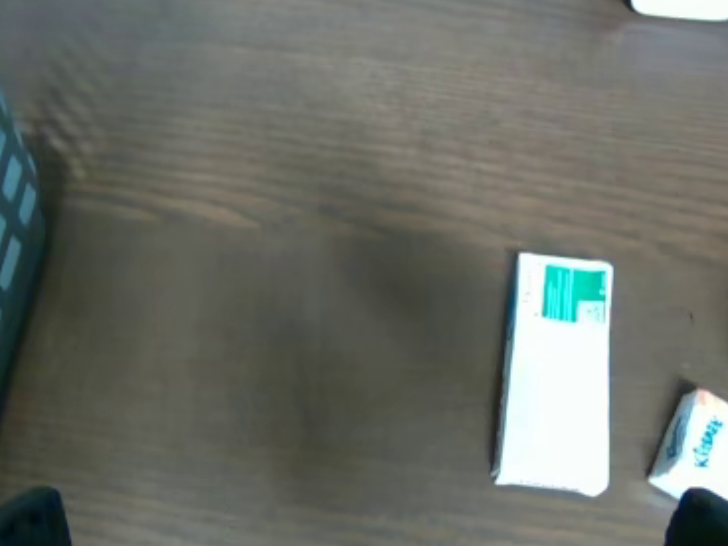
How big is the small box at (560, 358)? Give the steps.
Physical size ≈ 12.2 cm
Opposite edges: (550, 488), (569, 259)
Size in the image = √((569 - 550)² + (488 - 259)²) = 230 px
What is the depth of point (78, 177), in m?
0.388
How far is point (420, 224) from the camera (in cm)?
38.5
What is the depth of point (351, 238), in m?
0.379
